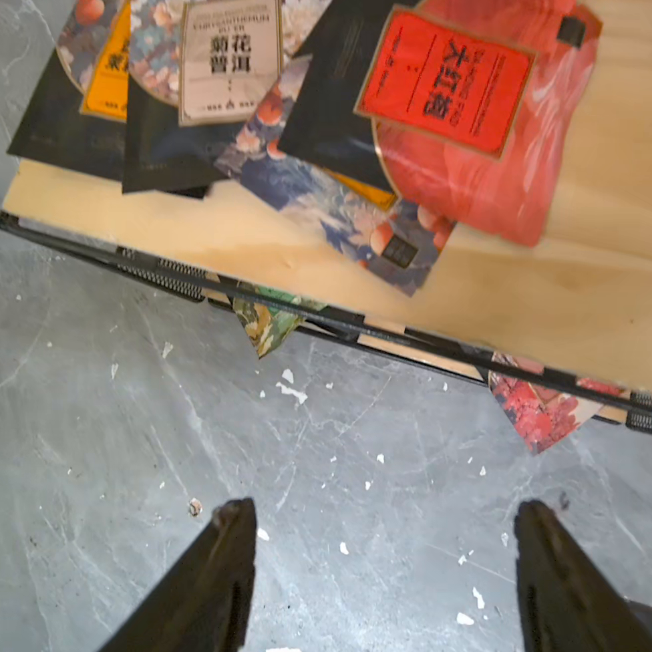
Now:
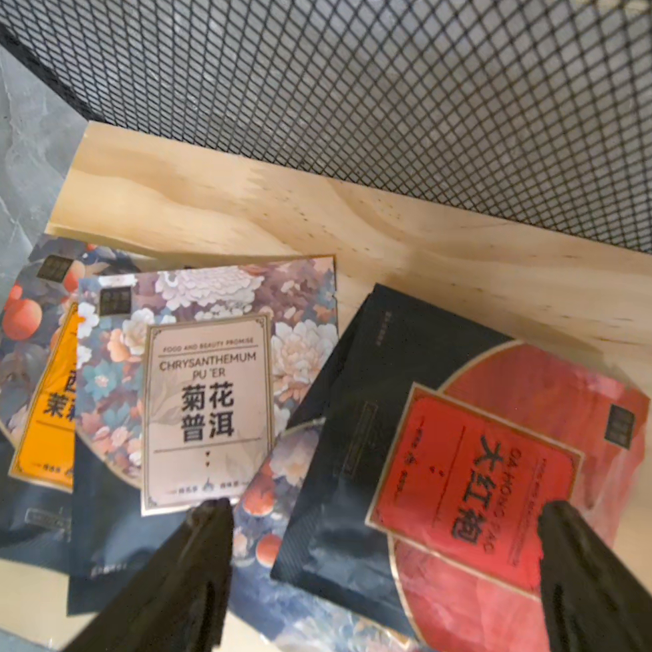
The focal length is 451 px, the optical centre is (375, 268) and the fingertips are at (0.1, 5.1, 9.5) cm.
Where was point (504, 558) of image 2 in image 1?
[467, 128]
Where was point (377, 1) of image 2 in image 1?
out of view
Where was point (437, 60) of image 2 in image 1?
out of view
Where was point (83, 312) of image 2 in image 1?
out of view
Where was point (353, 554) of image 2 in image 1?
[343, 135]
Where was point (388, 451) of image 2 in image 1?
[372, 57]
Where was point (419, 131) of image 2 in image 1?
out of view
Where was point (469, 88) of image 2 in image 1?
out of view
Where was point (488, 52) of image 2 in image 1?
out of view
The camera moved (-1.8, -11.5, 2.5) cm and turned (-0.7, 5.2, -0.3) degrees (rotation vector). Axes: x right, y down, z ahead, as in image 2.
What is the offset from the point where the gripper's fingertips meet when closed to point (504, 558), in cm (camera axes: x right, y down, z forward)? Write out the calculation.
Same point in image 1: (467, 128)
Lens distortion: small
Corrected for the turn = (467, 128) rotated by (0.7, -5.2, 0.3) degrees = (426, 124)
Shift in y = 124 - 558 = -434 px
Pixels from centre = 124 - 268 = -144 px
Depth = (focal length * move down - pixels from centre * move ahead) / shift = (451 * (-11.5) - (-144) * 2.5) / (-434) = (-5186.5 - (-360)) / (-434) = -4826.5 / (-434) = 11.1 cm
Right of the camera: about 3.2 cm
Down from the camera: about 6.7 cm
Offset = (right, down, depth) - fingertips = (3.2, 6.7, 11.1) - (0.1, 5.1, 9.5) = (3.1, 1.6, 1.6) cm
Between the fingers? no
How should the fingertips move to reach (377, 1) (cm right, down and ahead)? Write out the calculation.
Same point in image 1: out of view, so can't triangulate
Estimated depth: about 8.5 cm
Right of the camera: about 0.0 cm
Down from the camera: about -4.7 cm
Offset = (right, down, depth) - fingertips = (0.0, -4.7, 8.5) - (0.1, 5.1, 9.5) = (-0.1, -9.8, -1.0) cm
Between the fingers? no
